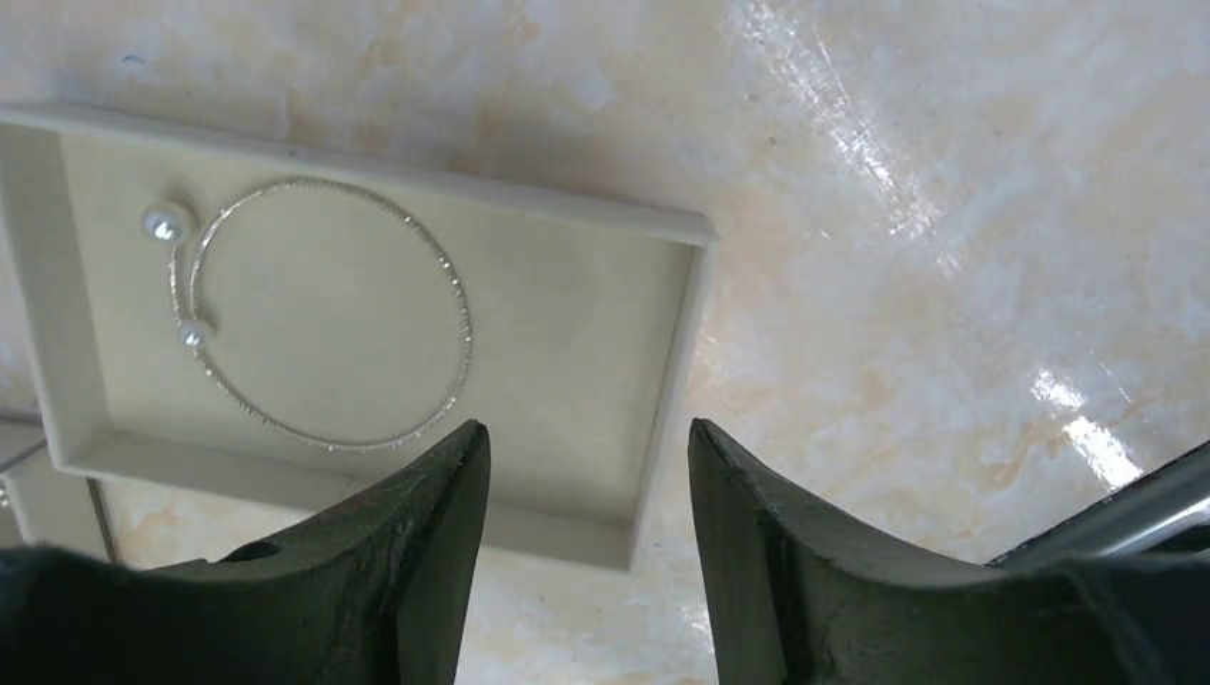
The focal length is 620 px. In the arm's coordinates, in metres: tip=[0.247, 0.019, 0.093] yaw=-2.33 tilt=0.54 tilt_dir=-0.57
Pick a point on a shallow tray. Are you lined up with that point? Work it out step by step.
Shallow tray: at (677, 371)
Going straight down, the gripper lands at: (617, 328)
Offset right in the image: about 0.022 m
Offset up in the image: about -0.016 m
Image right, in the arm's axes = (cos(yaw), sin(yaw)) = (cos(-2.33), sin(-2.33)) = (-0.688, -0.725)
Image up, in the arm's axes = (-sin(yaw), cos(yaw)) = (0.725, -0.688)
Move = offset right * image right + offset up * image up = 0.022 * (-0.688, -0.725) + (-0.016) * (0.725, -0.688) = (-0.027, -0.005) m
New position = tip + move = (0.247, 0.019) + (-0.027, -0.005) = (0.220, 0.014) m
Length of the move = sqrt((-0.027)^2 + (-0.005)^2) = 0.027 m
Lined up (within 0.02 m)? 0.027 >= 0.02, so no
